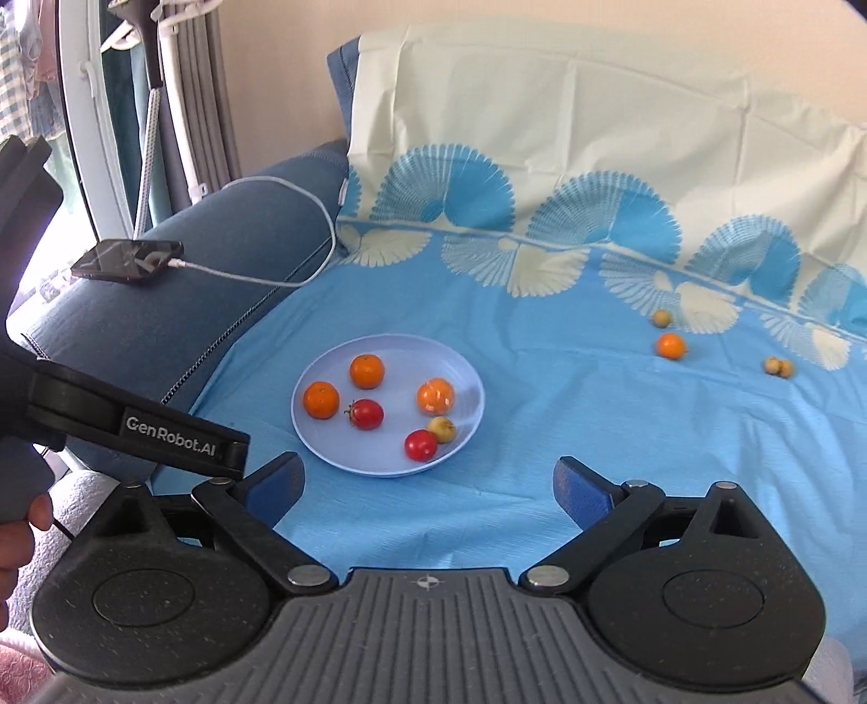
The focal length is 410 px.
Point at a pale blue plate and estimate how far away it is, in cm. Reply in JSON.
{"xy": [346, 460], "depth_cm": 36.5}
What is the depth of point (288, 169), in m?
0.625
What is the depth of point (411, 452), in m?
0.358
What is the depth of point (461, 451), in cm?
37.8
